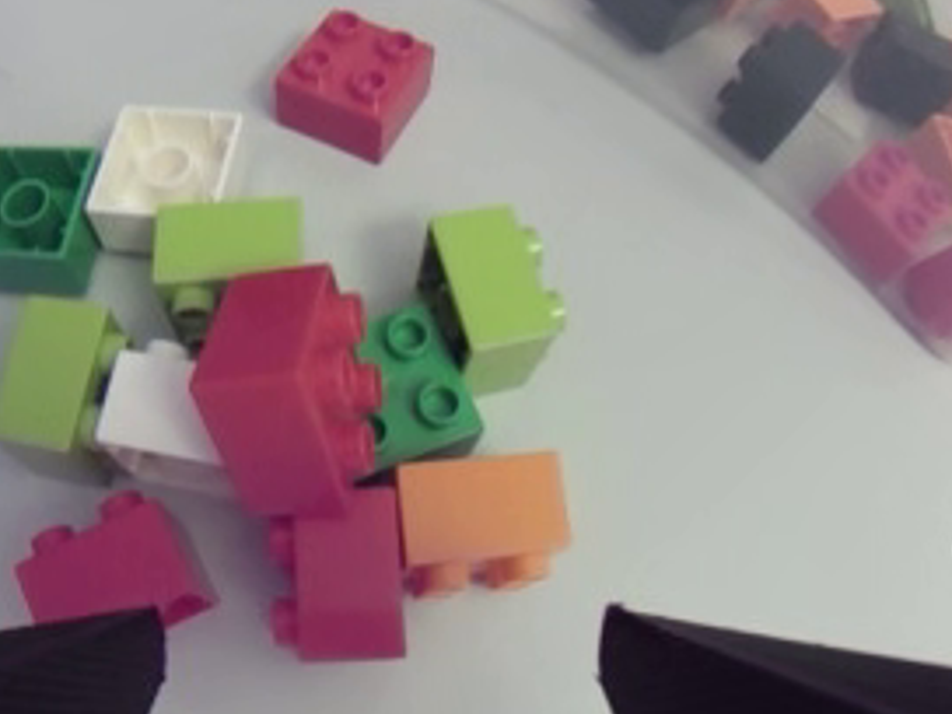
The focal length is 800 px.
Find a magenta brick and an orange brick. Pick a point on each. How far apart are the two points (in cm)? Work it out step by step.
Magenta brick: pixel (887, 204), depth ≈ 17.6 cm
Orange brick: pixel (481, 502), depth ≈ 14.7 cm
Offset across the image ≈ 13.6 cm
Depth offset = 17.6 - 14.7 = 2.9 cm
Distance = √(offset across the image² + depth offset²) = √(13.6² + 2.9²) = 13.9 cm
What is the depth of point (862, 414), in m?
0.193
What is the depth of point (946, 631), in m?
0.176
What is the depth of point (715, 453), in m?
0.187
